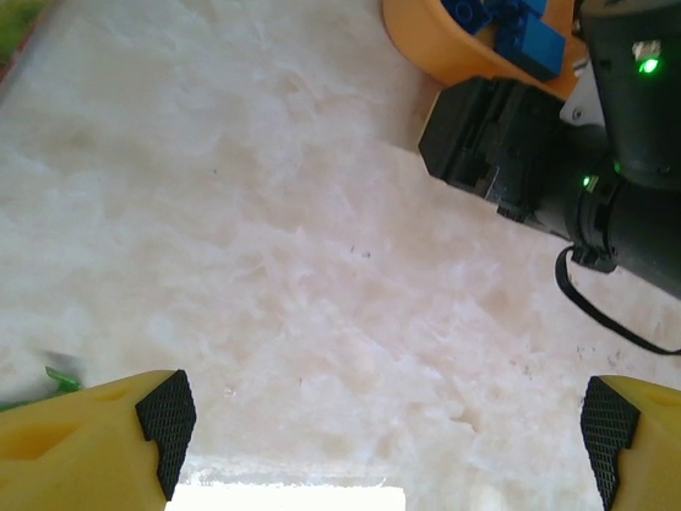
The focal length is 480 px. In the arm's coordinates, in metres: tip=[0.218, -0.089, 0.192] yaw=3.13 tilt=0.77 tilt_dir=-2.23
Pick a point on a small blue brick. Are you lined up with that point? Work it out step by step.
Small blue brick: pixel (463, 3)
Spot straight below the gripper: (213, 327)
Error right in the image ~ 0.141 m
Error up in the image ~ 0.206 m
Image right, in the arm's axes = (cos(yaw), sin(yaw)) = (cos(3.13), sin(3.13)) = (-1.000, 0.012)
Image up, in the arm's axes = (-sin(yaw), cos(yaw)) = (-0.012, -1.000)
Move = error right * image right + error up * image up = 0.141 * (-1.000, 0.012) + 0.206 * (-0.012, -1.000) = (-0.143, -0.204) m
Goal = tip + move = (0.218, -0.089) + (-0.143, -0.204) = (0.075, -0.293) m
Length of the move = sqrt((-0.143)**2 + (-0.204)**2) = 0.249 m
Lined up (within 0.02 m)? 0.249 >= 0.02, so no
